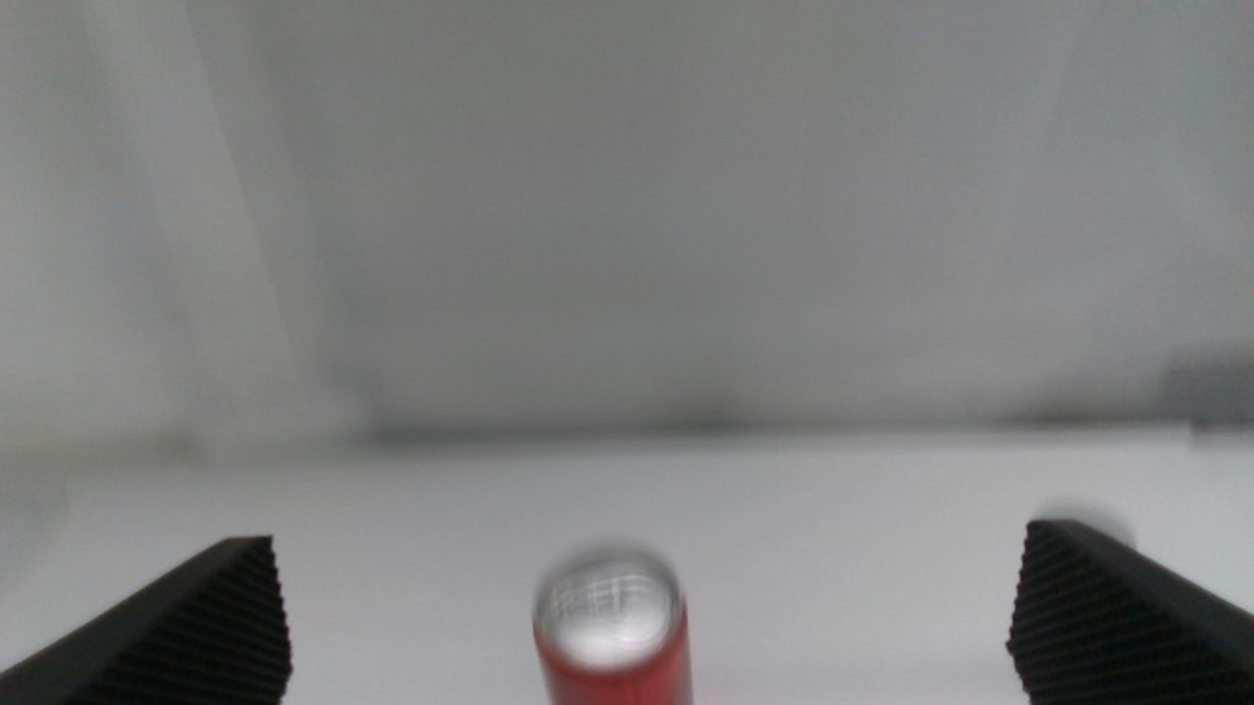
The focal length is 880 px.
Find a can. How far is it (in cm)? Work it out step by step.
Location: (612, 637)
Edge pixels: (533, 623), (686, 623)
Size in the image = 686 - 533 = 153 px
Real size ≈ 5.5 cm
Distance = focal length · real size / size in the image = 880 · 5.5 / 153 = 31.6 cm
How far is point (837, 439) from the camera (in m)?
0.605
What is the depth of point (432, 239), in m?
0.558
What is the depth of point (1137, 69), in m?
0.493
